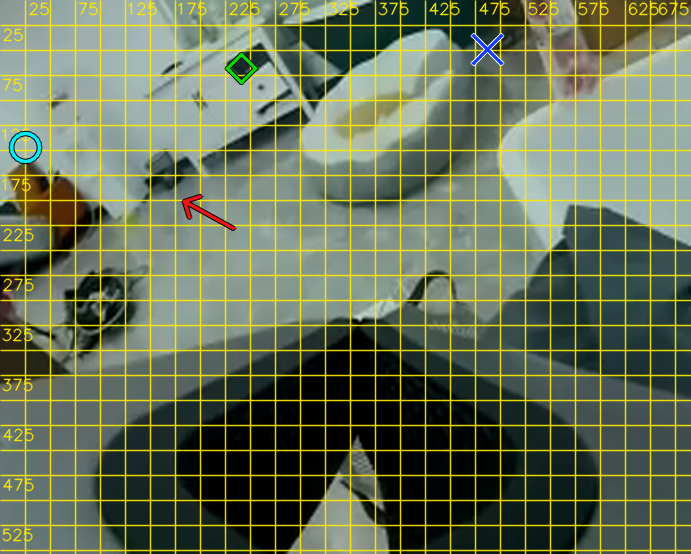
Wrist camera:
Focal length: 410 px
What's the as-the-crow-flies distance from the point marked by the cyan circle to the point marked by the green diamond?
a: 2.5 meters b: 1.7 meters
a

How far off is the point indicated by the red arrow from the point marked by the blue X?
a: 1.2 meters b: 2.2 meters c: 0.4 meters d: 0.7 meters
b

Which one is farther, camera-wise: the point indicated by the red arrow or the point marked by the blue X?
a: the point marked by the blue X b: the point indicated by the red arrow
b

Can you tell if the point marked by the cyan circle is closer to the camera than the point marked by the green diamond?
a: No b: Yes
a

